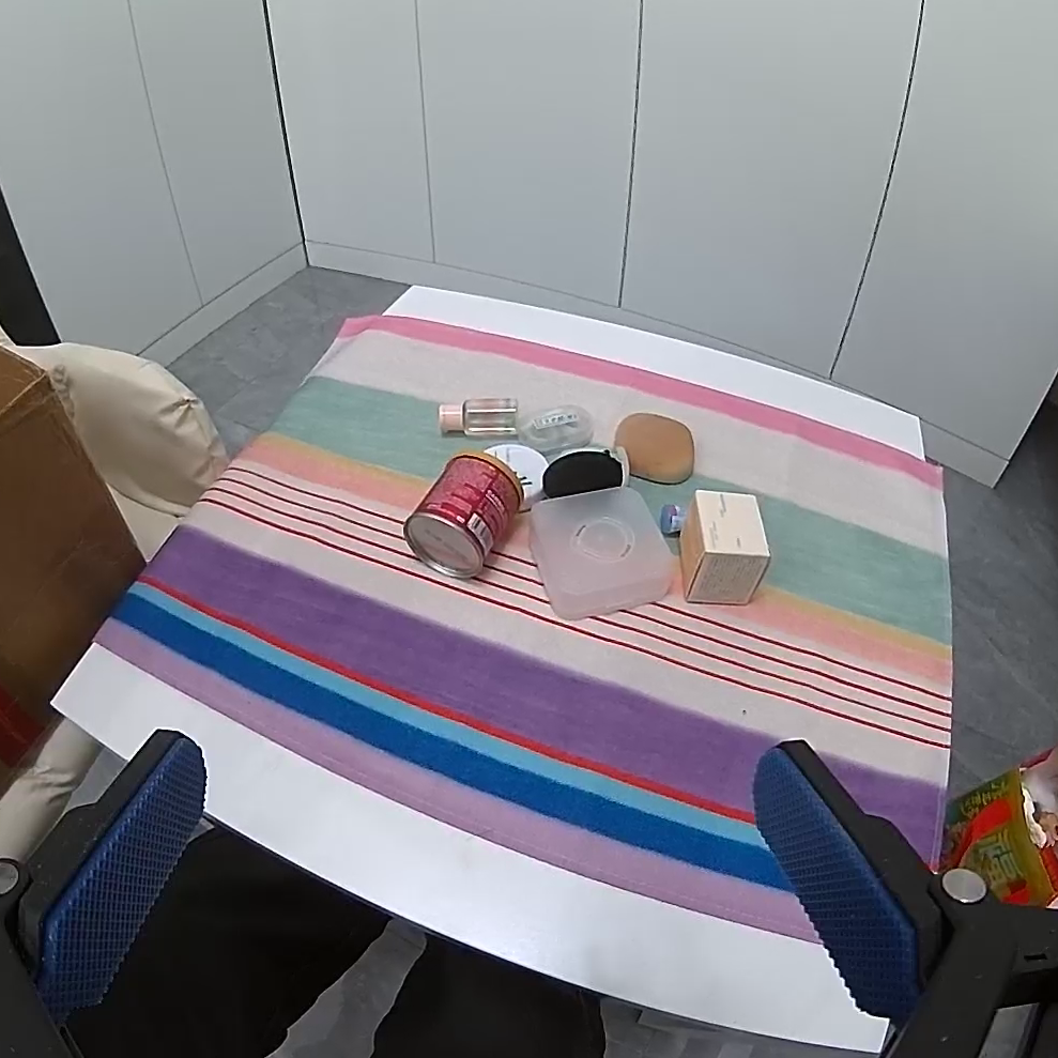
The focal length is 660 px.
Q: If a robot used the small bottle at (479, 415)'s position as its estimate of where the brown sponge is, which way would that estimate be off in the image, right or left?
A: Left.
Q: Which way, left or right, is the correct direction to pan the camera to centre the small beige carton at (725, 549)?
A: Right.
